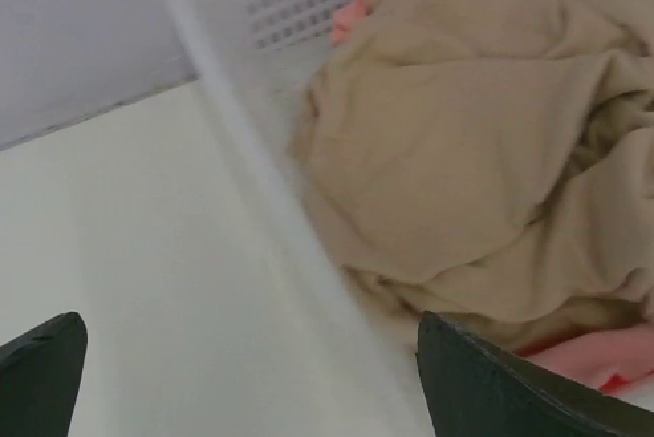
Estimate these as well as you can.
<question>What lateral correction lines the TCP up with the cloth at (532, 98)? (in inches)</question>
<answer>5.6 inches right.</answer>
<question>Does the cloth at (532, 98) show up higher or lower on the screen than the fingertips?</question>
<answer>Higher.</answer>
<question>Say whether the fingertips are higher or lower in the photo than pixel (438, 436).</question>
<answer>Higher.</answer>
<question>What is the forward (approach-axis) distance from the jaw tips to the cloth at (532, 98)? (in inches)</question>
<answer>Approx. 6.5 inches.</answer>
